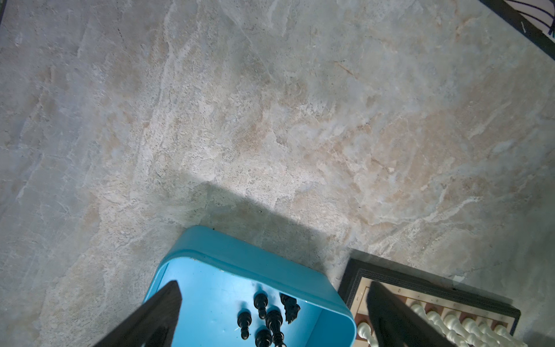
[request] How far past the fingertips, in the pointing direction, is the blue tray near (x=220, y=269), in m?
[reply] Still 0.045 m.
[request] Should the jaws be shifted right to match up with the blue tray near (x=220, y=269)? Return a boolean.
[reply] False
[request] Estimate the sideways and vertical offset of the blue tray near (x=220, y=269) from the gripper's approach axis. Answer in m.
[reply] To center the blue tray near (x=220, y=269) on the tool axis, the gripper moves 0.040 m to the left and 0.038 m down.
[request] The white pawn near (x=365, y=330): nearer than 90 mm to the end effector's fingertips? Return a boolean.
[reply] False
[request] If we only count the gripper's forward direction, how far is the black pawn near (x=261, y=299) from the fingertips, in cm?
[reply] 7.7 cm from the fingertips.
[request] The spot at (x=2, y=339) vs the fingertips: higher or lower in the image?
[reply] In the image, the spot at (x=2, y=339) appears lower than the fingertips.
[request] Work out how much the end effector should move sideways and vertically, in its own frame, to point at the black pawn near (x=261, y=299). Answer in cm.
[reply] The gripper should go 1.2 cm to the left and 12.1 cm down.
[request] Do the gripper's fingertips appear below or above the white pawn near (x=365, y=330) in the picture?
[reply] The gripper's fingertips appear above the white pawn near (x=365, y=330) in the picture.
